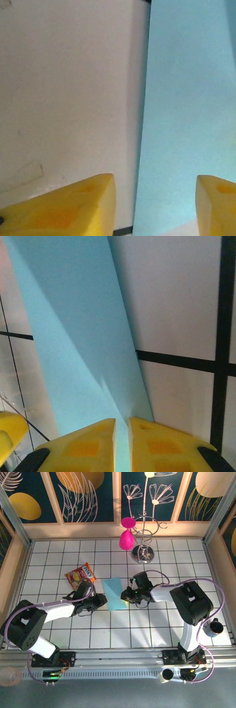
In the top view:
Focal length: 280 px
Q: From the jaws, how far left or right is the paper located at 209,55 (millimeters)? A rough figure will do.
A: right by 27 millimeters
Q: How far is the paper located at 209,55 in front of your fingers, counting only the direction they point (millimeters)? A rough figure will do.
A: 62 millimeters
